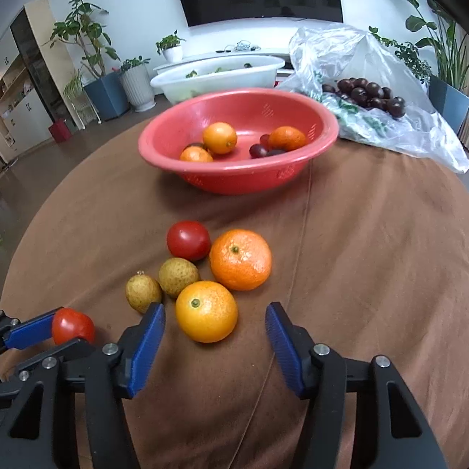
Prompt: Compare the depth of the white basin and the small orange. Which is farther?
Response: the white basin

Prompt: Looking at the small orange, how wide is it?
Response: 1.4 inches

